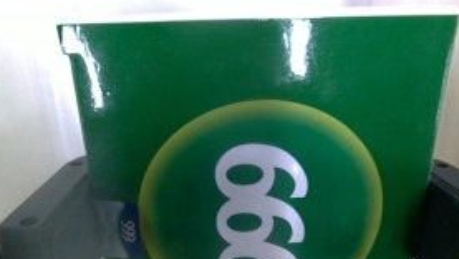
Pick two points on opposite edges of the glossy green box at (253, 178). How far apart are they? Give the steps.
Actual size ~ 7.3 cm
Edges: (91, 178), (428, 178)
Apparent size = 428 - 91 = 337 px
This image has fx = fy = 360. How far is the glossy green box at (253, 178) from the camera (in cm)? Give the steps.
Depth = focal length * actual size / apparent size = 360 * 7.3 / 337 = 7.8 cm
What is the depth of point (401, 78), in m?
0.070
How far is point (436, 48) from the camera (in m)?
0.068
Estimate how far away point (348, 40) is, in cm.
6.7
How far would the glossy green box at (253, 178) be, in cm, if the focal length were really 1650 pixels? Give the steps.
Depth = focal length * actual size / apparent size = 1650 * 7.3 / 337 = 35.7 cm
